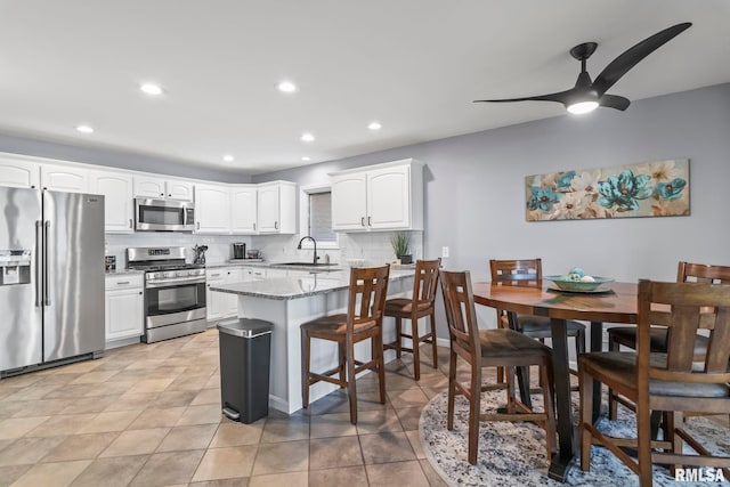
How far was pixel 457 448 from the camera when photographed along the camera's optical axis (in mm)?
2088

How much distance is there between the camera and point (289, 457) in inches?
79.4

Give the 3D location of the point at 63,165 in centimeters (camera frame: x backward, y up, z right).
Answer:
(-407, 88, -342)

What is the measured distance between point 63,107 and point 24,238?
1277 mm

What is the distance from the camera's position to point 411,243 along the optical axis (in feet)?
14.7

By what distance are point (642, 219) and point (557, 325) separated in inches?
81.3

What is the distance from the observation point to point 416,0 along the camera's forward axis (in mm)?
1880

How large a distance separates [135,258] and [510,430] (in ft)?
15.9

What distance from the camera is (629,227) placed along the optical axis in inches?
127

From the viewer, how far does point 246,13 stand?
1.97m

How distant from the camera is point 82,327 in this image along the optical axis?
12.2 feet

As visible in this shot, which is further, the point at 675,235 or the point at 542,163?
the point at 542,163

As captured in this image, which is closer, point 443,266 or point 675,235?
point 675,235

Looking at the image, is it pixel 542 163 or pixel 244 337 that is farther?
pixel 542 163

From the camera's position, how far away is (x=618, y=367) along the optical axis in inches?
65.5

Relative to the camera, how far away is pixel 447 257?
167 inches

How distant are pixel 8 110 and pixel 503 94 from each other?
4.39 m

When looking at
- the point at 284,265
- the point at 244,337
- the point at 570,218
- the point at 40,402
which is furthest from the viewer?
the point at 284,265

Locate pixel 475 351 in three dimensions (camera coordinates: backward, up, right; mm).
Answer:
(-1883, -567, 576)

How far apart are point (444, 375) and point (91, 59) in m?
3.61

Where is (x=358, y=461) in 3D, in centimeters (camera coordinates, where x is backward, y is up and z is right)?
(-198, -120, -3)

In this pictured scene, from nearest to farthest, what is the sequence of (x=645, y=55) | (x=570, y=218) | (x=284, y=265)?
(x=645, y=55), (x=570, y=218), (x=284, y=265)

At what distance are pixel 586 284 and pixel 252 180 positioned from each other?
563cm
